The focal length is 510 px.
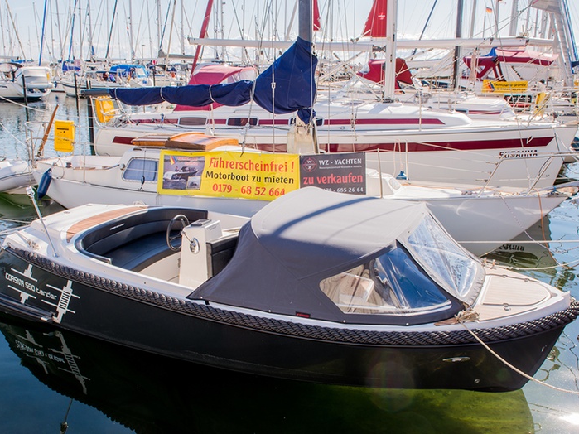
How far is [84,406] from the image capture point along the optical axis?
5550 millimetres

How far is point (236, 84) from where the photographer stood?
1036 cm

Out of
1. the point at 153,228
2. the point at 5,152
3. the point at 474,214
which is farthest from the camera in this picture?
the point at 5,152

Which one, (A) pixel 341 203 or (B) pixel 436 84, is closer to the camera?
(A) pixel 341 203

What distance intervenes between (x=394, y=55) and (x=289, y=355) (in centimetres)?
1036

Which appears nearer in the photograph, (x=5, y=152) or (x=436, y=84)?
(x=5, y=152)

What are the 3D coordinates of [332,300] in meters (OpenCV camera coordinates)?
(0.41, 0.79, 4.82)

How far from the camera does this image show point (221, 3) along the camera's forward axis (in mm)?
32503

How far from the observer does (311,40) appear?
9.09 meters

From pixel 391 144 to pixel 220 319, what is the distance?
8.74 metres

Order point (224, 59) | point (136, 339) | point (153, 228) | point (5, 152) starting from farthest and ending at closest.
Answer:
point (224, 59) → point (5, 152) → point (153, 228) → point (136, 339)

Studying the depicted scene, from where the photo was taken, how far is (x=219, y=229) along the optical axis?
19.2 ft

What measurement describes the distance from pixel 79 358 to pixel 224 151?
4.38m

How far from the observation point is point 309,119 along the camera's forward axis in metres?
9.76

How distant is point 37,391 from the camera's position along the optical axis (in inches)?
227

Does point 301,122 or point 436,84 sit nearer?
point 301,122

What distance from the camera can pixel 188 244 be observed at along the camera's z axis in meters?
5.63

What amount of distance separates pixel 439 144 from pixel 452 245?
7277 millimetres

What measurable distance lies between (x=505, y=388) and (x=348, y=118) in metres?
9.81

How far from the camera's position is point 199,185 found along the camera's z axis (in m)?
9.51

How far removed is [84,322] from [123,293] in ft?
2.79

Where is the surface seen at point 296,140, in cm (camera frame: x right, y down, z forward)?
(13, -148, 981)

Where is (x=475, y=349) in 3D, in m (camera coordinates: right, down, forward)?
(1.69, 1.21, 4.60)
